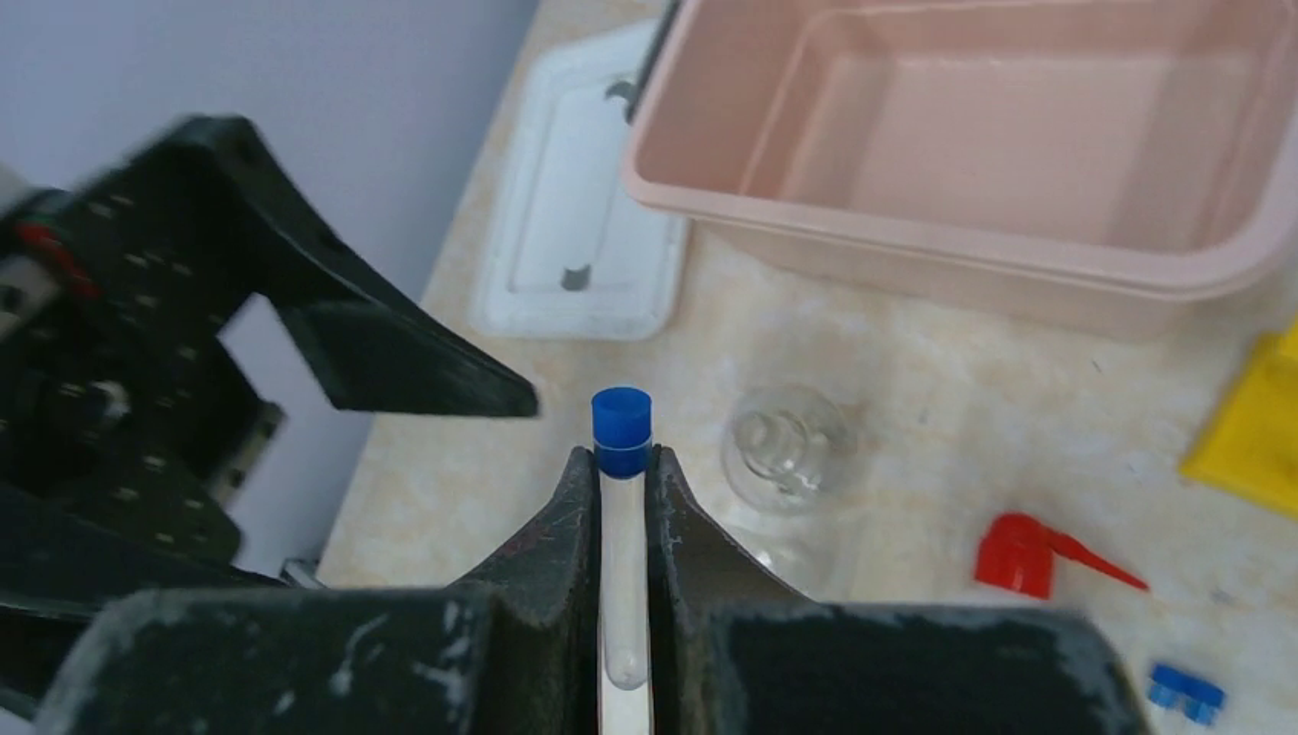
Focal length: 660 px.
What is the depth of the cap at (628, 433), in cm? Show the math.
Physical size ≈ 1.2 cm
Edges: (594, 433), (651, 433)
Size in pixels = 651 − 594 = 57 px
Depth = focal length × physical size / size in pixels = 660 × 1.2 / 57 = 13.9 cm
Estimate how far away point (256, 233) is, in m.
0.184
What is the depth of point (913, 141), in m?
0.436
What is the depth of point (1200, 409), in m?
0.320
